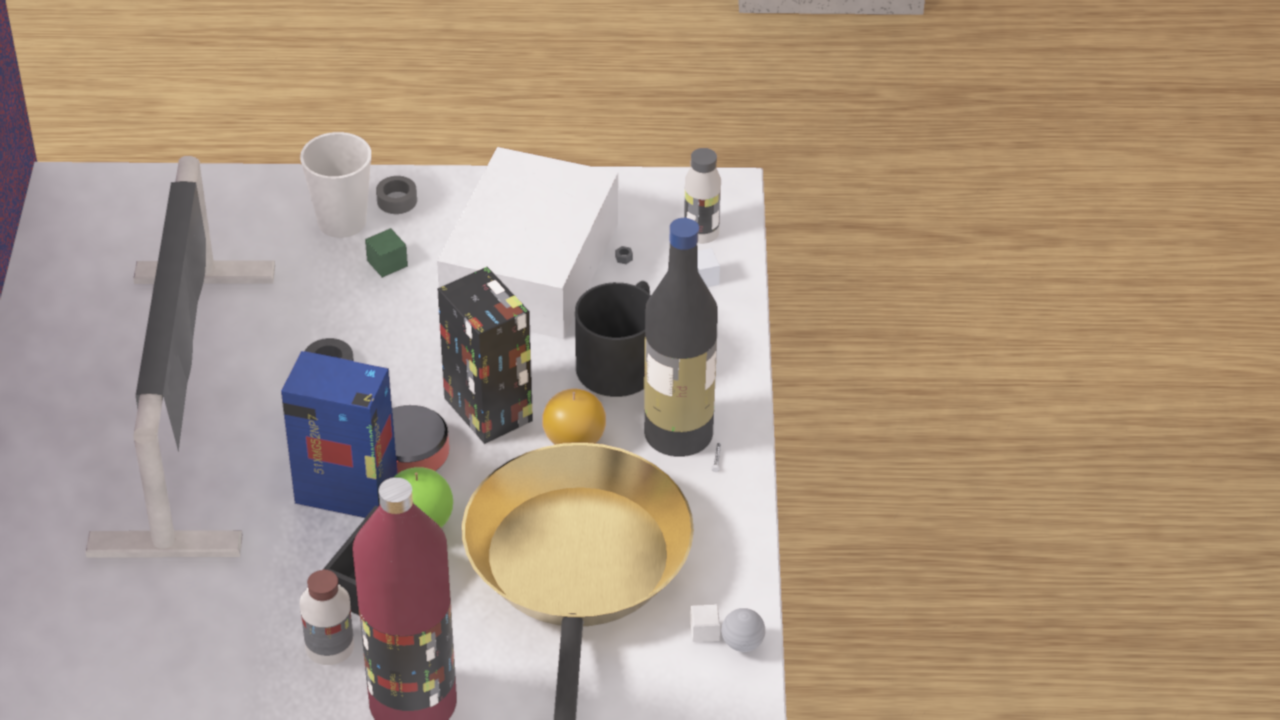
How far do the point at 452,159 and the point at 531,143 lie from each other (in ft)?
0.47

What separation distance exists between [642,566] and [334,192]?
618mm

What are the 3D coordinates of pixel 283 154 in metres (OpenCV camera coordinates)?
(-0.624, -0.359, 4.717)

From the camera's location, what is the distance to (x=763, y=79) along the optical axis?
4.88 meters

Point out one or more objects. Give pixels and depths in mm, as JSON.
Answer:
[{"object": "bottle", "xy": [326, 619], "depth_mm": 2667}, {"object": "box", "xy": [536, 233], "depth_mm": 3057}]

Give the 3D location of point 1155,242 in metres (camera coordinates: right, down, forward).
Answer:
(0.874, -0.199, 4.573)

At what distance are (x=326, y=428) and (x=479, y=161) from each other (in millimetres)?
1982

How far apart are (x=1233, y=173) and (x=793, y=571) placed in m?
1.22

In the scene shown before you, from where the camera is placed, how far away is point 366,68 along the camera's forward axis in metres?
4.89

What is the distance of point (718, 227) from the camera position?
316.6cm

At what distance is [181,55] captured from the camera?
4.91m

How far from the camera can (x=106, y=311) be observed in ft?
10.10

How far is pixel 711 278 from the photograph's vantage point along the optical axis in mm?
3105

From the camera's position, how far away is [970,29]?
498.3 centimetres

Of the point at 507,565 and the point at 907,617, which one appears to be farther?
the point at 907,617

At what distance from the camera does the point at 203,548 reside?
2.81 m

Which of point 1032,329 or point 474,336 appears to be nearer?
point 474,336

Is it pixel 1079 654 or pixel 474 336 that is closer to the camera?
pixel 474 336
